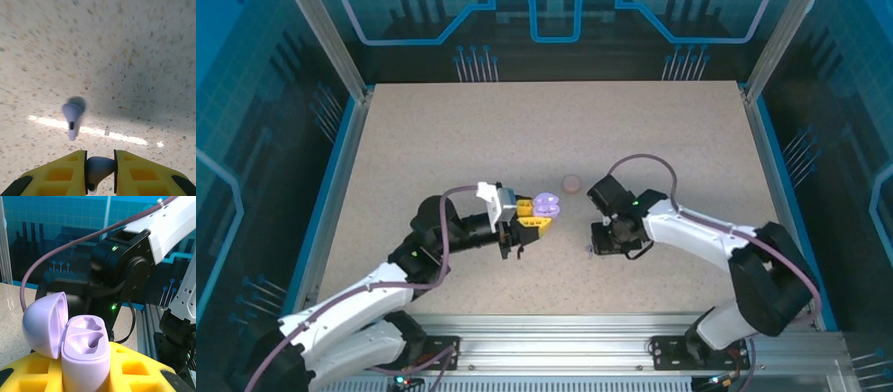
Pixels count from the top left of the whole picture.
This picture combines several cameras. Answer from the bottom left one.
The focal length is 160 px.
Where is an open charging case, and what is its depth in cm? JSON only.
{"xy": [86, 339], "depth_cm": 7.2}
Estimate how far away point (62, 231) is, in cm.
70.4
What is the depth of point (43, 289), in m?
0.195
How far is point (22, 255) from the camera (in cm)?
80.7
